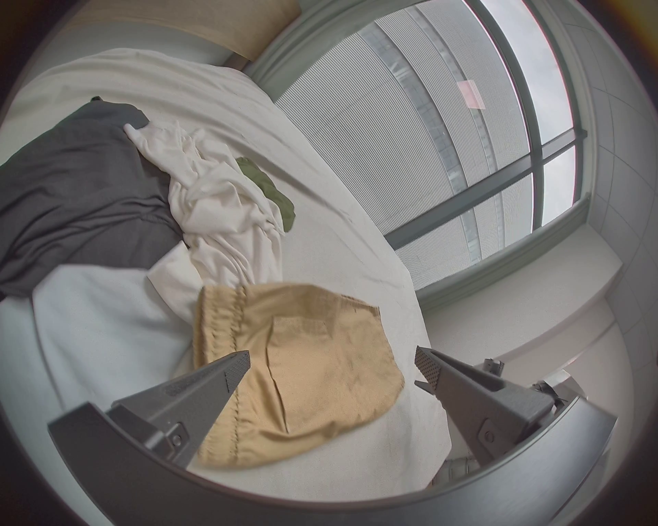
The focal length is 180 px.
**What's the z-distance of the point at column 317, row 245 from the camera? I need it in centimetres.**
41.5

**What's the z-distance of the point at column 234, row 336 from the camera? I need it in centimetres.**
12.2

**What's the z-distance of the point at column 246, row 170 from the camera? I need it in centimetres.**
28.7

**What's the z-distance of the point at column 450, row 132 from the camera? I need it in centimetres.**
90.6

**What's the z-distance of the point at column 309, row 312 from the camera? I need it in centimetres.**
23.3

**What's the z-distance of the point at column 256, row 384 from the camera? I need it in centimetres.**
13.5

